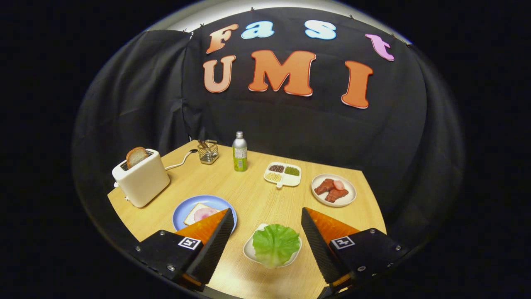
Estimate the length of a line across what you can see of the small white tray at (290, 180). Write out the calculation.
True size ≈ 16.1 cm
Edge pixels: (264, 172), (300, 179)
Apparent size = √((300 − 264)² + (179 − 172)²) = 37 px
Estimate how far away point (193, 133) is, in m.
1.07
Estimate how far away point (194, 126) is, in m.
1.05
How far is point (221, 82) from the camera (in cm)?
76.3
